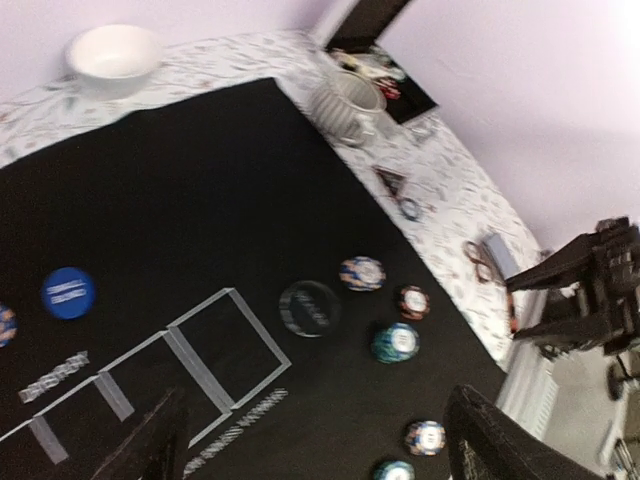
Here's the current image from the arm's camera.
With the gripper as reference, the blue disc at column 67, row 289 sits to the left.
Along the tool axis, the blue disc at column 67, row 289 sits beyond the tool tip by 0.14 meters.
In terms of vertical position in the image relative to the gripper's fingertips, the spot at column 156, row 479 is further down.
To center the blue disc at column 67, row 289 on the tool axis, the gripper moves 0.23 meters left and 0.06 meters down.
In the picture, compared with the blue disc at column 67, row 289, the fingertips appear lower.
